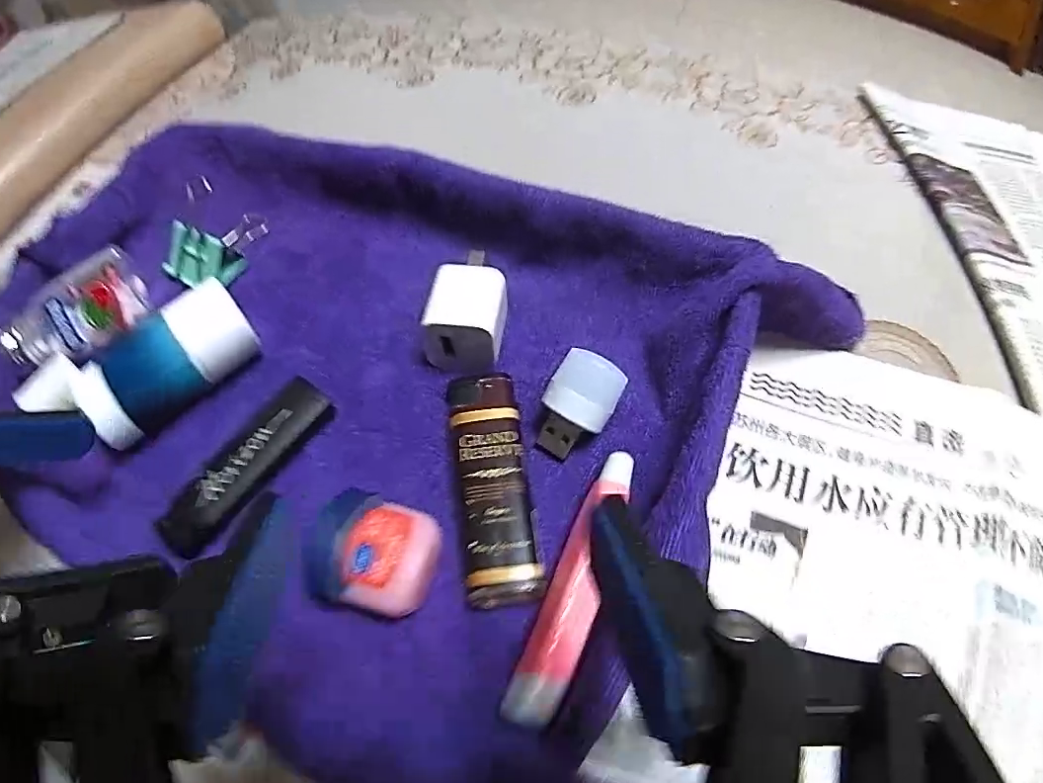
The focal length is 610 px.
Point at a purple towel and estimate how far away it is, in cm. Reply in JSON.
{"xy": [386, 713], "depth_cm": 15.4}
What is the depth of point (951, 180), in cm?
24.7
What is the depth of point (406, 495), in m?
0.197
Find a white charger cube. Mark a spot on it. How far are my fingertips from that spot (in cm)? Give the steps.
Where the fingertips would meet: at (444, 519), depth ~ 12.9 cm
White charger cube: at (463, 315), depth ~ 20.6 cm
Ahead = object depth - fingertip depth = 20.6 - 12.9 = 7.7 cm
Right of the fingertips ~ 0.7 cm
Down from the fingertips ~ -4.9 cm
Distance = sqrt(ahead**2 + right**2 + down**2) = sqrt(7.7**2 + 0.7**2 + (-4.9)**2) = 9.2 cm
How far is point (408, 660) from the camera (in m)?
0.164
